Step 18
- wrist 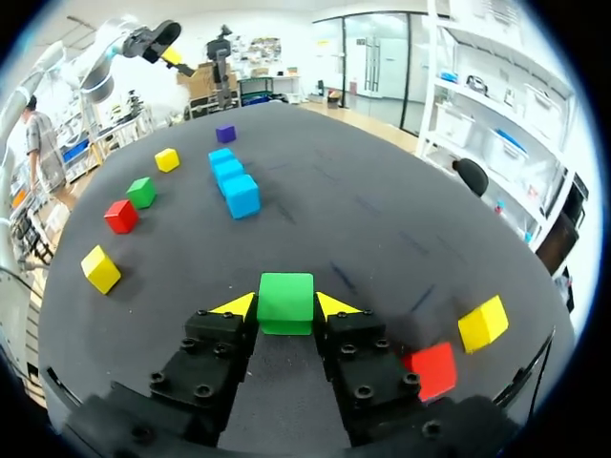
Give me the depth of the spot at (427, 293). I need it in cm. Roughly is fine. 13 cm.
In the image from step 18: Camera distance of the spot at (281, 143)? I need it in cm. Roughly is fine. 34 cm.
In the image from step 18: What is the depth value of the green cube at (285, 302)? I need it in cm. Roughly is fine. 10 cm.
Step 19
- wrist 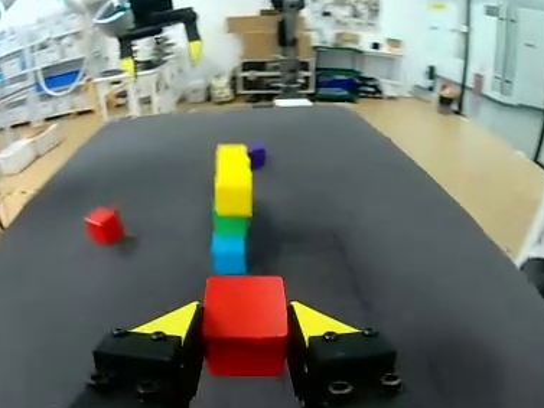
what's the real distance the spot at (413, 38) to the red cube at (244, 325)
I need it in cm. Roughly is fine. 537 cm.
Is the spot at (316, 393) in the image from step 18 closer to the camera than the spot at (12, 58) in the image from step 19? Yes.
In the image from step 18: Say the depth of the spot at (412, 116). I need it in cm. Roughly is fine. 262 cm.
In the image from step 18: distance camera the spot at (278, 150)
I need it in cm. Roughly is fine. 32 cm.
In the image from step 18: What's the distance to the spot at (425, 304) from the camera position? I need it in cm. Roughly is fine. 12 cm.
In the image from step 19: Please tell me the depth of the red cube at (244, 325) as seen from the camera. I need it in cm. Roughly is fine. 10 cm.
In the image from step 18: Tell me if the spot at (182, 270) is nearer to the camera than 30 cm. Yes.
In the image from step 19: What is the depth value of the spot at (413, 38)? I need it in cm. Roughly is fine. 408 cm.
